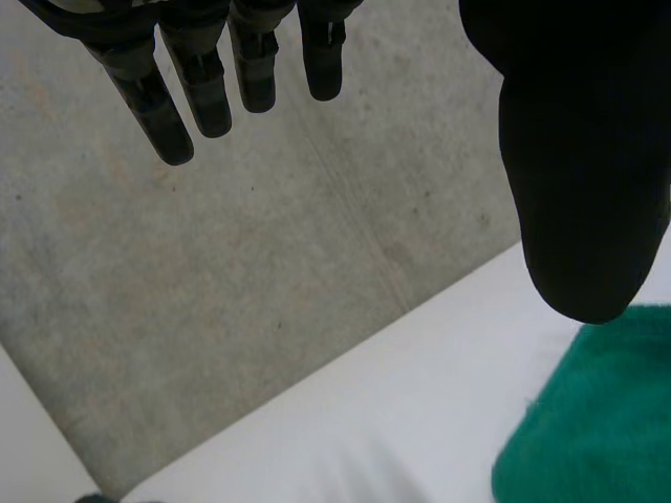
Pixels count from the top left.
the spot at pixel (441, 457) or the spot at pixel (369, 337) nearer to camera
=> The spot at pixel (441, 457), it seems.
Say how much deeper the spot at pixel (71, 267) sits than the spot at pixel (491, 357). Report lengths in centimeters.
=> Roughly 18.9 cm farther from the camera.
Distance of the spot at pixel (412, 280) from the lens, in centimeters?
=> About 74.3 cm.
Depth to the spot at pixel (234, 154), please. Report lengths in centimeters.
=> The camera is 67.7 cm from the spot at pixel (234, 154).
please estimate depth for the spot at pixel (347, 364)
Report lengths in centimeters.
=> Depth: 64.9 cm.
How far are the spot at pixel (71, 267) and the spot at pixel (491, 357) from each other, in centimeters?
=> Best guess: 61.3 cm.
